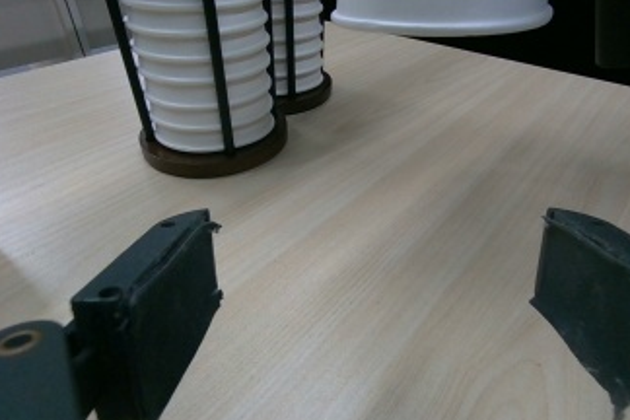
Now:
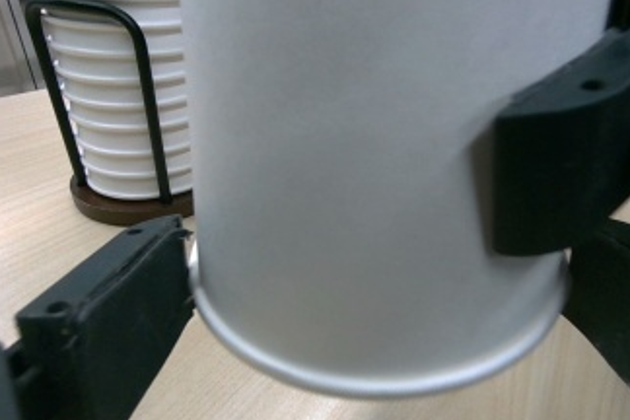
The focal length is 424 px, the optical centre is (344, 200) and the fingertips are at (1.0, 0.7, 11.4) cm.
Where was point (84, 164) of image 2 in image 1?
[152, 118]
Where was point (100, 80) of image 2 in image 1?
[168, 34]
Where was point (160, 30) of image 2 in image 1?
out of view
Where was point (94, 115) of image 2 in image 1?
[162, 69]
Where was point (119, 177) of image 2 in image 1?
[186, 131]
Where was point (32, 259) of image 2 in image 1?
[112, 208]
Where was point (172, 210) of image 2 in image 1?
[235, 163]
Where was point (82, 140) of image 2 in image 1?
[150, 95]
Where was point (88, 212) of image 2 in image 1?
[158, 166]
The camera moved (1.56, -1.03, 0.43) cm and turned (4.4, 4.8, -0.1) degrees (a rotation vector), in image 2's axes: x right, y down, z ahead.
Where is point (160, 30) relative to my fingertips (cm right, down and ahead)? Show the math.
Same point in image 1: out of view, so can't triangulate
Depth by eye ≈ 22.8 cm
Right of the camera ≈ -10.0 cm
Down from the camera ≈ -9.3 cm
From the fingertips = (right, down, depth) - fingertips = (-10.0, -9.3, 22.8) - (1.0, 0.7, 11.4) = (-11.0, -10.0, 11.4) cm
Between the fingers? no
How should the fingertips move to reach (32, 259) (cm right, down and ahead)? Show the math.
Same point in image 1: (112, 208)
Lens distortion: small, but the shift is too small to rely on once the turn is undone
Depth by eye ≈ 23.8 cm
Right of the camera ≈ -17.7 cm
Down from the camera ≈ 3.3 cm
From the fingertips = (right, down, depth) - fingertips = (-17.7, 3.3, 23.8) - (1.0, 0.7, 11.4) = (-18.7, 2.6, 12.4) cm
Between the fingers? no
